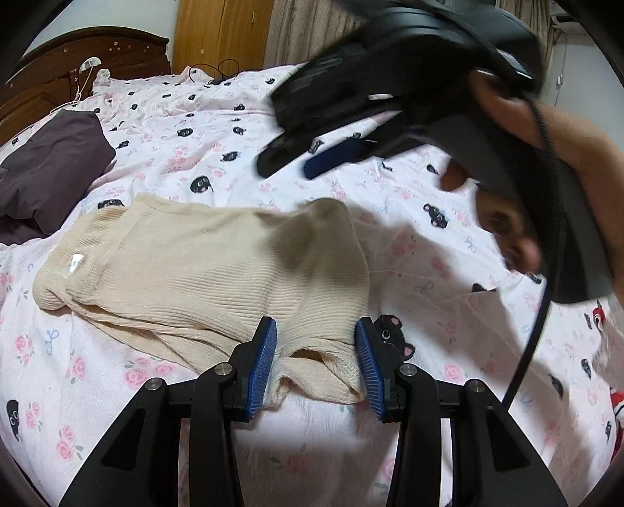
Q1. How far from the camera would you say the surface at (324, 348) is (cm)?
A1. The surface at (324, 348) sits about 10.3 cm away.

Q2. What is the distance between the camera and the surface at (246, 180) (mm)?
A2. Roughly 248 mm.

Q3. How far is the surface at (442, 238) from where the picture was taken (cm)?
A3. It's roughly 22.5 cm from the lens.

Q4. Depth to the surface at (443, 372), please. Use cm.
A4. It's roughly 11.2 cm from the lens.

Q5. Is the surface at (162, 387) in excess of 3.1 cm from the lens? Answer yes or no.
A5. yes

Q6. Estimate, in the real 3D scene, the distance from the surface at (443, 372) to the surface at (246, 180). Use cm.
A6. Roughly 25.4 cm in a straight line.

